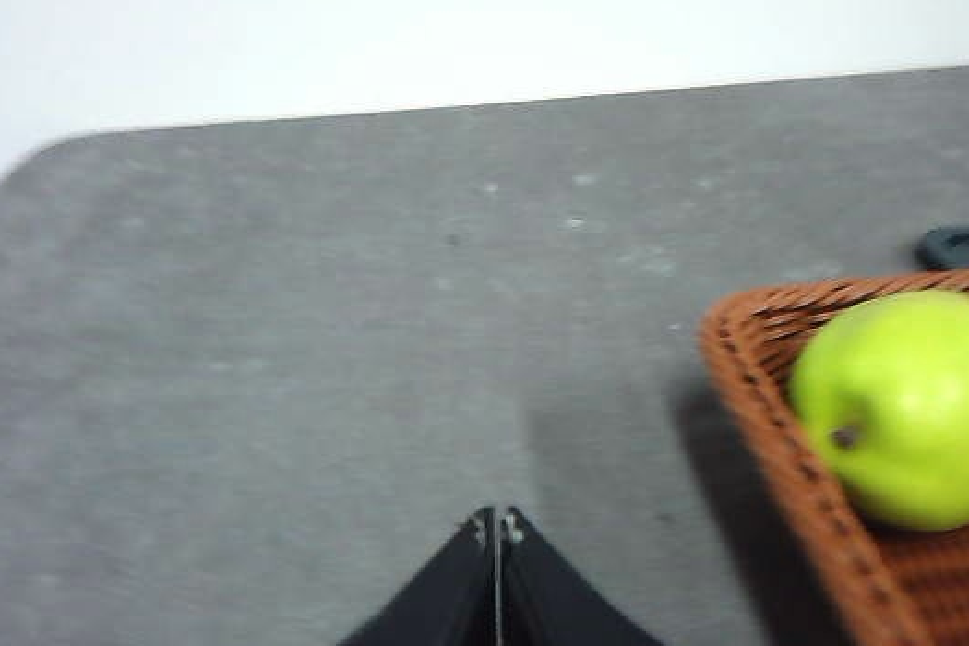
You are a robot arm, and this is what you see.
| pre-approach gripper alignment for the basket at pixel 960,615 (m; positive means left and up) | (-0.135, -0.082) |
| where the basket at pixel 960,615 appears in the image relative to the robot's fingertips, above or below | below |
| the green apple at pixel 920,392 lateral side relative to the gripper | right |
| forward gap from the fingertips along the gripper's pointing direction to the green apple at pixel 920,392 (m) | 0.103 |
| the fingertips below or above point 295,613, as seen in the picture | above |
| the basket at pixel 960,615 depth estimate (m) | 0.245 |
